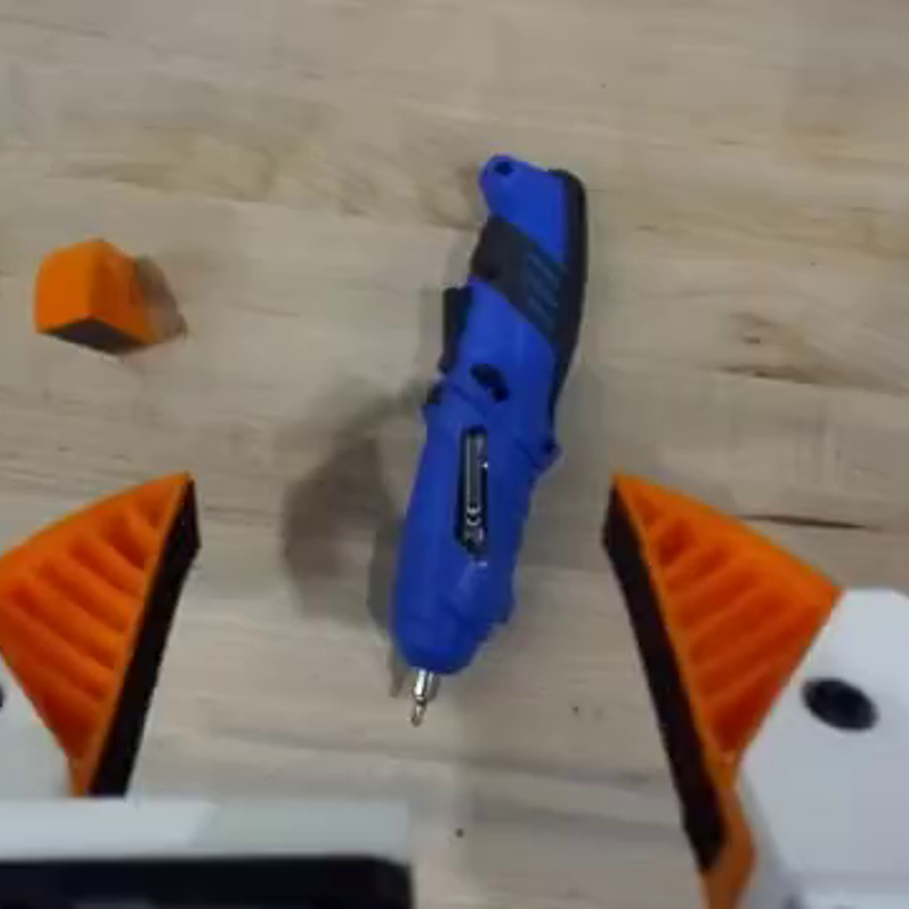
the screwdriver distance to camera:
35.5 cm
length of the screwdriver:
20.1 cm
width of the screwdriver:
5.4 cm
